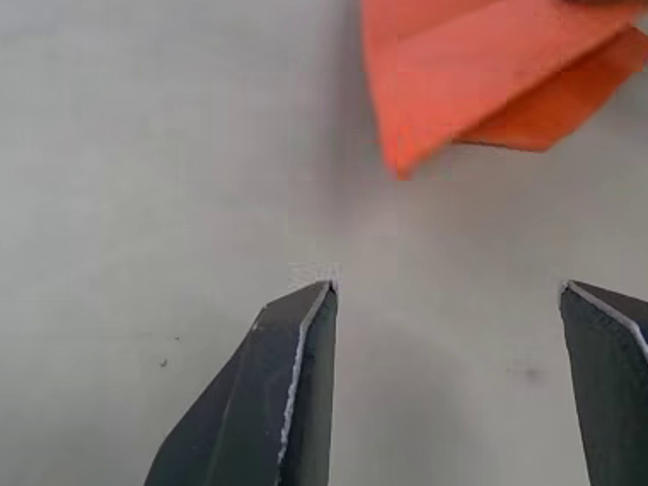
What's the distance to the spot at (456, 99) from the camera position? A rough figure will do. 16 cm
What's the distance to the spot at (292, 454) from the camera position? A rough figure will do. 6 cm
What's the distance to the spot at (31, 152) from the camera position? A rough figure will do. 15 cm
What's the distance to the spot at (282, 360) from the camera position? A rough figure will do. 7 cm
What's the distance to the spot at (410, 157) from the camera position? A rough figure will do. 15 cm
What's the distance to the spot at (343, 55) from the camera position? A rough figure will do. 18 cm
